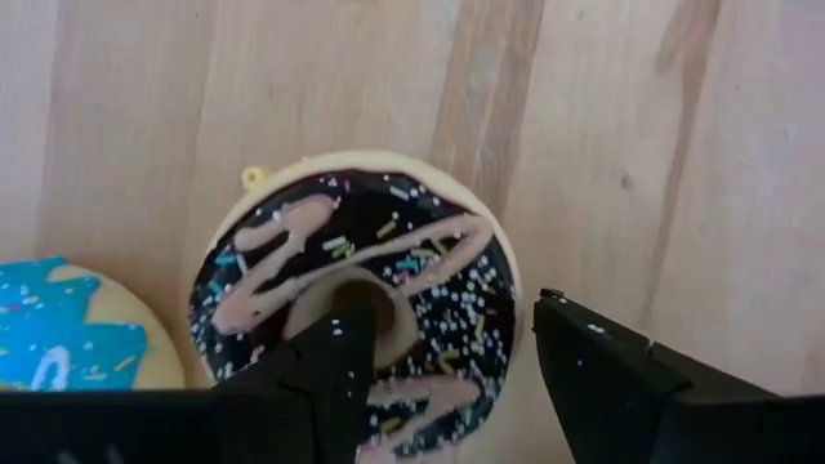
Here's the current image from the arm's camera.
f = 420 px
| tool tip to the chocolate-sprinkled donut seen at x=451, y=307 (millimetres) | 14 |
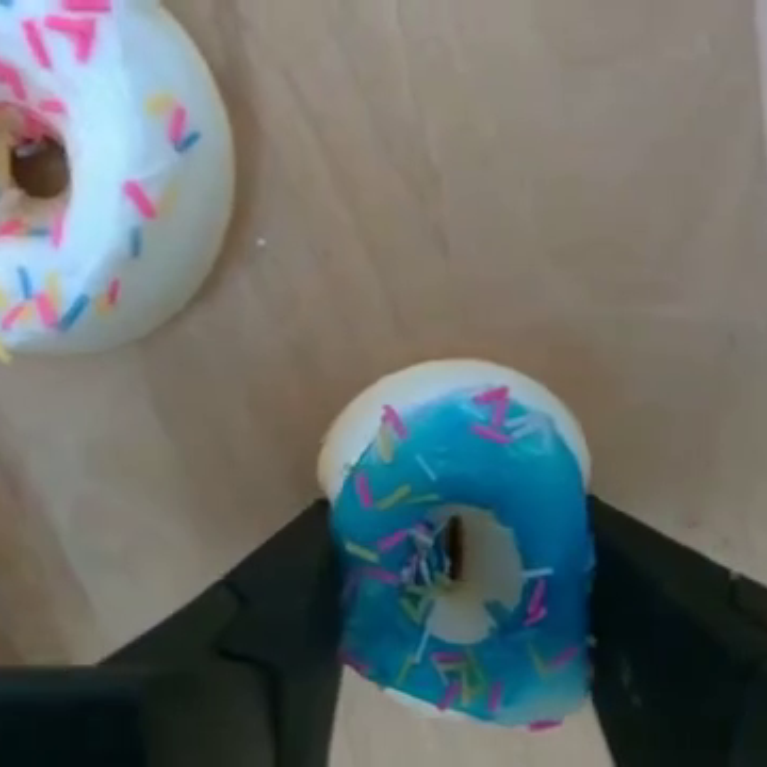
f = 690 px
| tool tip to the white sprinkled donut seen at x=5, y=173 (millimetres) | 78 |
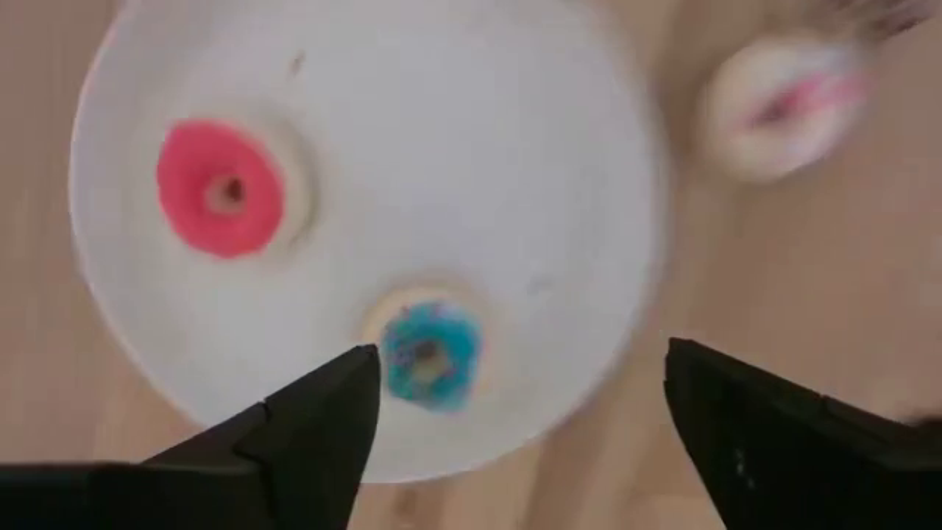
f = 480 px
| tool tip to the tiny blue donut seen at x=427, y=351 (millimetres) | 69 |
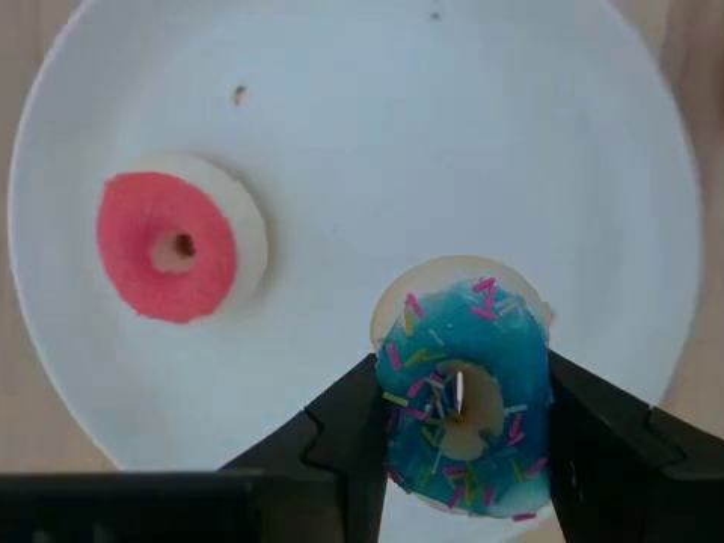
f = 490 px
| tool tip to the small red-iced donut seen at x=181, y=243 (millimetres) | 88 |
